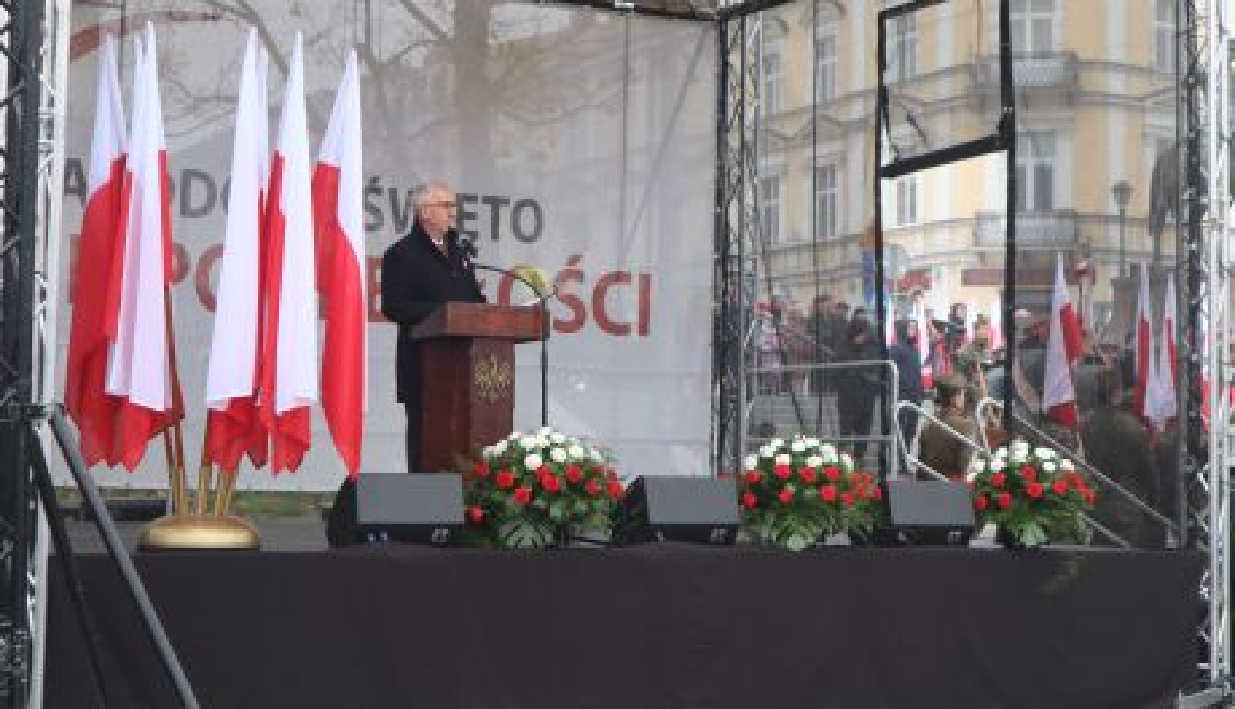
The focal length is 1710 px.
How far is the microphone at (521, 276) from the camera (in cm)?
708.2
